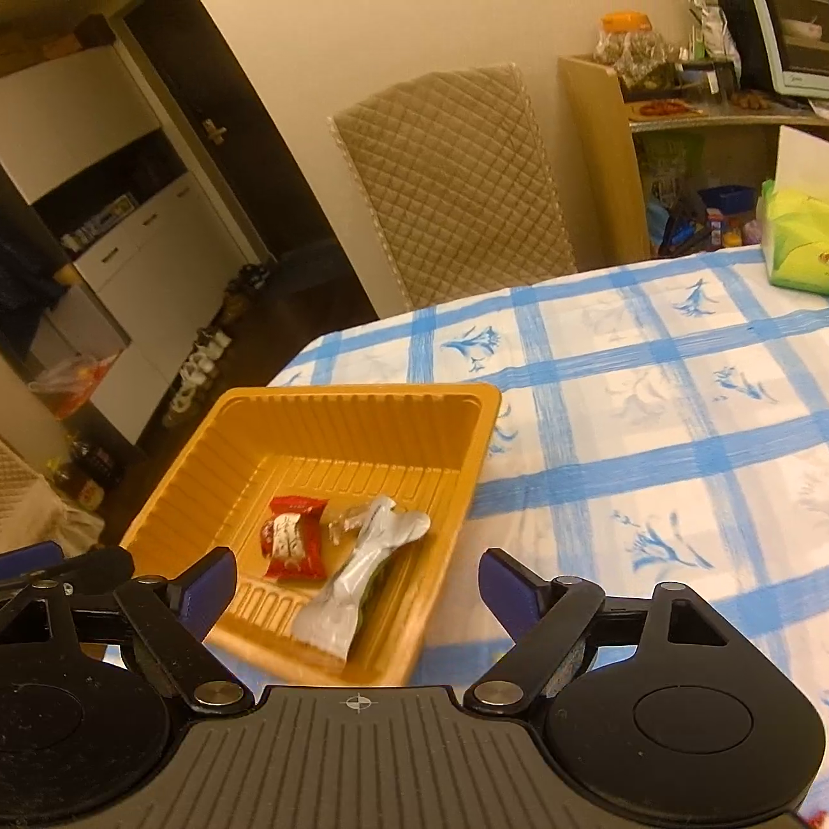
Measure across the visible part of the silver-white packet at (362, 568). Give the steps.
Physical size ≈ 10.7 cm
Endpoints: (313, 647), (399, 511)
Size in pixels = √((399 − 313)² + (647 − 511)²) = 161 px
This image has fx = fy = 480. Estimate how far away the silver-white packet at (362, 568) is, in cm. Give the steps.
Distance from the camera = focal length × physical size ÷ size in pixels = 480 × 10.7 ÷ 161 = 31.9 cm
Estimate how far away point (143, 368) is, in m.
2.120
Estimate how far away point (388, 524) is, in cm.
31.6
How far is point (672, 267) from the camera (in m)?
0.393
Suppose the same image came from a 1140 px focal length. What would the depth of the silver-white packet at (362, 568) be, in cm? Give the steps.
Distance from the camera = focal length × physical size ÷ size in pixels = 1140 × 10.7 ÷ 161 = 75.8 cm
